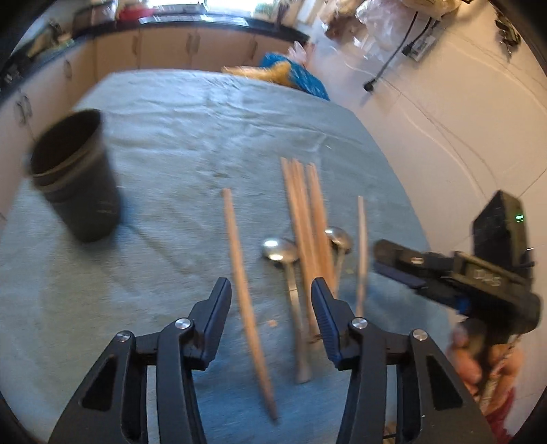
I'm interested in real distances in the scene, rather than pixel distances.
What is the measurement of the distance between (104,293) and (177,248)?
84mm

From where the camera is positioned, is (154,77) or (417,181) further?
(417,181)

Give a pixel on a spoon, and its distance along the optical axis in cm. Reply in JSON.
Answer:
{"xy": [282, 253], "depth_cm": 20.6}

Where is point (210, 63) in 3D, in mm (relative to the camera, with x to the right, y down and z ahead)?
(-395, -1074, 1004)

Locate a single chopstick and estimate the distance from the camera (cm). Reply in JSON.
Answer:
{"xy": [244, 290], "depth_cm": 17.9}

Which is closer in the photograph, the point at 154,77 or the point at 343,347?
the point at 343,347

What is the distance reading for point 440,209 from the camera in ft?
1.274

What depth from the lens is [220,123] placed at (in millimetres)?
292

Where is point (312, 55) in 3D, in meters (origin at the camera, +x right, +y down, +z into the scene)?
(0.238, -1.018, 0.901)

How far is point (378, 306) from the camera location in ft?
0.720

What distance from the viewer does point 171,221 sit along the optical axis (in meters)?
0.190

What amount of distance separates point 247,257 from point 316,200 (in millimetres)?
123

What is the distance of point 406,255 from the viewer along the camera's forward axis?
0.440ft

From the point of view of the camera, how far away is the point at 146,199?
19.1 cm

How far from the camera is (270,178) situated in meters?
0.264

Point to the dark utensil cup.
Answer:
[73, 178]

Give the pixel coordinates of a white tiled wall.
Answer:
(461, 120)

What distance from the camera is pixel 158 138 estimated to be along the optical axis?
0.237 m

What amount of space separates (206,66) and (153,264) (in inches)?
56.01

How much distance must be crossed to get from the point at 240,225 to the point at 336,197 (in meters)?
0.153

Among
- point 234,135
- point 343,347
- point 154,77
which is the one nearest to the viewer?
point 343,347
